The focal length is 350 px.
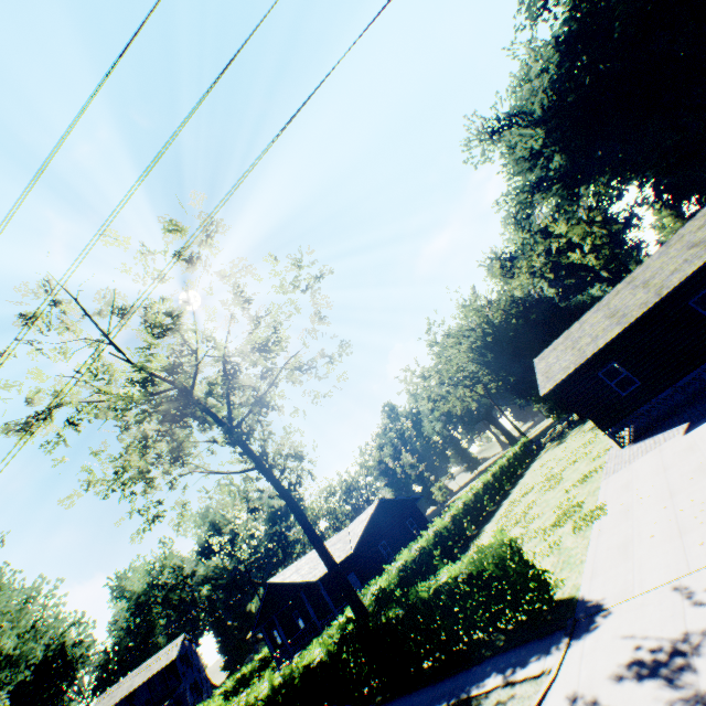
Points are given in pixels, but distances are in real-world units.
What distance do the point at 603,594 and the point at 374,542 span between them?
25.8 m

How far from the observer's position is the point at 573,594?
9.52 m

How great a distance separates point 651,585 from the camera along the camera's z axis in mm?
7594

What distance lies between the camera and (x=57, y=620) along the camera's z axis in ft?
188

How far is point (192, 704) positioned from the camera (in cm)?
4384

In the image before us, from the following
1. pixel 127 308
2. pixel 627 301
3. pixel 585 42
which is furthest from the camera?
pixel 585 42

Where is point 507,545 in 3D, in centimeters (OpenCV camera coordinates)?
(464, 577, 1058)

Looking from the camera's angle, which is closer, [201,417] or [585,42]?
[201,417]

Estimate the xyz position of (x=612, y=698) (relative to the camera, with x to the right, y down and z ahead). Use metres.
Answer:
(4.24, 5.64, 5.76)

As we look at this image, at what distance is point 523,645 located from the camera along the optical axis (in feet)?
28.9

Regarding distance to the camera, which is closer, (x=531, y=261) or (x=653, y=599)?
(x=653, y=599)

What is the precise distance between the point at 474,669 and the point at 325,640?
23.0ft

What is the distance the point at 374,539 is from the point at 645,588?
2710 centimetres

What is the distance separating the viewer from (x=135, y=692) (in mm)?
43469

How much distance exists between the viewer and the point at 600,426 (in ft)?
63.1

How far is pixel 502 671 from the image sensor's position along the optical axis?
8.48m

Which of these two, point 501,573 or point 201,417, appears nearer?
point 501,573

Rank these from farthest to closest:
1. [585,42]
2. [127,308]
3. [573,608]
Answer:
1. [585,42]
2. [127,308]
3. [573,608]

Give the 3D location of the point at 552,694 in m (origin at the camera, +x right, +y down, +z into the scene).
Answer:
(3.83, 6.56, 6.78)

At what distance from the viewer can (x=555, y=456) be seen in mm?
32250

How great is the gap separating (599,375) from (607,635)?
15.3 meters

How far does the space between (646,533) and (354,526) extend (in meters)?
28.9

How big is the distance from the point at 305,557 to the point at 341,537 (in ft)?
12.8
